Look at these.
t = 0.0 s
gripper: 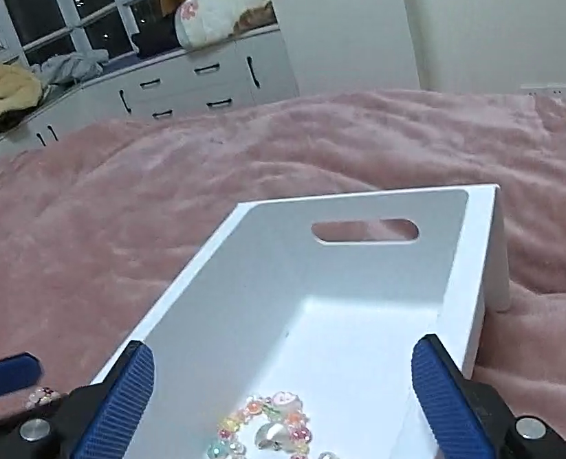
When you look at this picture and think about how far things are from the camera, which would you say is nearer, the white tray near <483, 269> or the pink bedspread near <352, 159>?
The white tray is closest.

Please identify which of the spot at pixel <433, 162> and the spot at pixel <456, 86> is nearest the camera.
Closer: the spot at pixel <433, 162>

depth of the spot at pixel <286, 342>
It's 319 mm away.

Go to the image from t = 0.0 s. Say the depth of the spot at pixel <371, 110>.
The spot at pixel <371, 110> sits about 578 mm away.

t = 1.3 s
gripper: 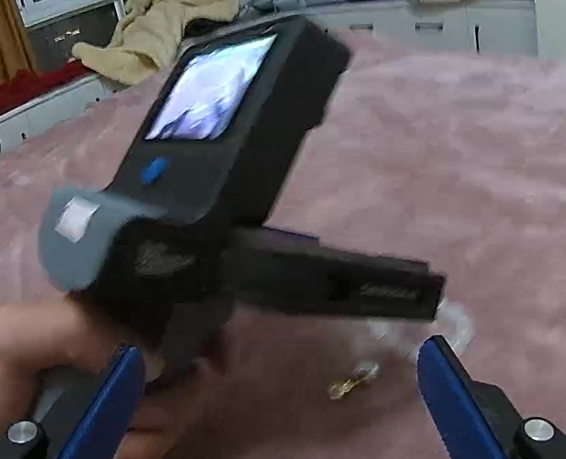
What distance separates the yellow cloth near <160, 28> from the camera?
It's roughly 1757 mm from the lens.

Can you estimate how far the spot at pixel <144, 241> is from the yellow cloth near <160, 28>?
~1979 mm

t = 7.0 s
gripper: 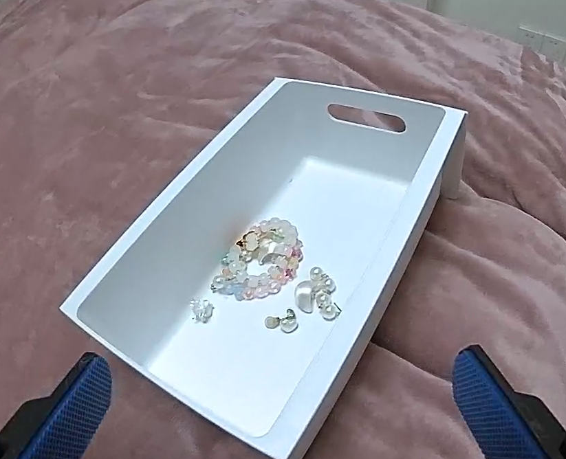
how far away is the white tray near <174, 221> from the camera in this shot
Its depth is about 314 mm.

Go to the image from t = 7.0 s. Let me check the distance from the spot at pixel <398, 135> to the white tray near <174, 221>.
Looks like 208 mm.

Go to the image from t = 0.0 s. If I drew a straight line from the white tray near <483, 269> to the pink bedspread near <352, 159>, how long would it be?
It comes to 316 mm.

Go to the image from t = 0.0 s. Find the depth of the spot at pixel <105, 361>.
Close to 353 mm.

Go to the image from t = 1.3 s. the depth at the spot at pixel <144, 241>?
It's roughly 103 mm from the lens.

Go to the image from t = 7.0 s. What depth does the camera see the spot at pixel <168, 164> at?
465 mm, roughly.

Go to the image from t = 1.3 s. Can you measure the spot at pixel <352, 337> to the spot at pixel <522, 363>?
96 mm or so.

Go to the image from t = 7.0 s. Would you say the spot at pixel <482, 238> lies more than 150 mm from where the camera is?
Yes

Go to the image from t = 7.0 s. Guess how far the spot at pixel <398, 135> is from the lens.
Approximately 365 mm.

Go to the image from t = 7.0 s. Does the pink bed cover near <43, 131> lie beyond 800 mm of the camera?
No

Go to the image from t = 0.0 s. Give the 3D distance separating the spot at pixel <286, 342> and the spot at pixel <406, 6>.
Around 993 mm.

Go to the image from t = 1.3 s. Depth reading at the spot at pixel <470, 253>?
Its depth is about 260 mm.

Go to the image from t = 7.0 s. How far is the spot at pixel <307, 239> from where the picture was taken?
About 382 mm from the camera.

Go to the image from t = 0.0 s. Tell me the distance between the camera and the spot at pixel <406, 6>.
I'd say 972 mm.

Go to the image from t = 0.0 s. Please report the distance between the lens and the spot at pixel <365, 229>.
It's 284 mm away.

